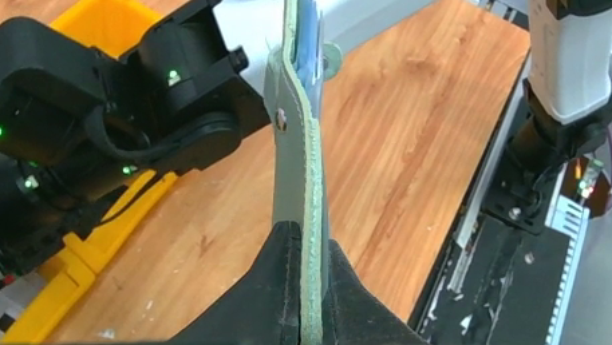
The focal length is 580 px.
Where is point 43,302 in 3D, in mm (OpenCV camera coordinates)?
(-206, 102, 455)

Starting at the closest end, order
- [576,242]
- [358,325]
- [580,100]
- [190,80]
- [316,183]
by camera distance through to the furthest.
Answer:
1. [358,325]
2. [316,183]
3. [190,80]
4. [580,100]
5. [576,242]

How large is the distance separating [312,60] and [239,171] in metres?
0.450

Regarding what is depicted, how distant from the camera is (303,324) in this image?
8.9 cm

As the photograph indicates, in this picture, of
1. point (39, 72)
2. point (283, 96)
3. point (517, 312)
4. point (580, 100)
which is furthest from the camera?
point (517, 312)

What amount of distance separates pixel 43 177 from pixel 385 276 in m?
0.338

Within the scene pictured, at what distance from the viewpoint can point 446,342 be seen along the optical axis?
0.543 metres

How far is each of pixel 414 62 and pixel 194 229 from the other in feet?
1.158

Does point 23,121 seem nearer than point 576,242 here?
Yes

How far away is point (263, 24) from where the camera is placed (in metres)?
0.306

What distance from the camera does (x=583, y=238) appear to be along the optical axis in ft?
2.069

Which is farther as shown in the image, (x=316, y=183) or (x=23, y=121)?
(x=23, y=121)

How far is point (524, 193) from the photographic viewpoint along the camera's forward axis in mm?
637

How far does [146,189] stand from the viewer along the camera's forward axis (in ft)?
1.631

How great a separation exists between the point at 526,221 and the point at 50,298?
1.560ft

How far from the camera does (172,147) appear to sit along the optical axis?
32.2cm

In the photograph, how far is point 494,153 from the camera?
26.55 inches

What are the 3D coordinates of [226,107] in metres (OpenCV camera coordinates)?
(-0.043, -0.036, 0.320)

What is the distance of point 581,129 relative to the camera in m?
0.556

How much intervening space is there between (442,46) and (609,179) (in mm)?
263

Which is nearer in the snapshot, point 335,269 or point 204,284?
point 335,269

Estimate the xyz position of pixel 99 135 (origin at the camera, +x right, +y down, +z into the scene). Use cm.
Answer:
(-10.7, -1.9, 30.3)

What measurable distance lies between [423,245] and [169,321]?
0.857 ft
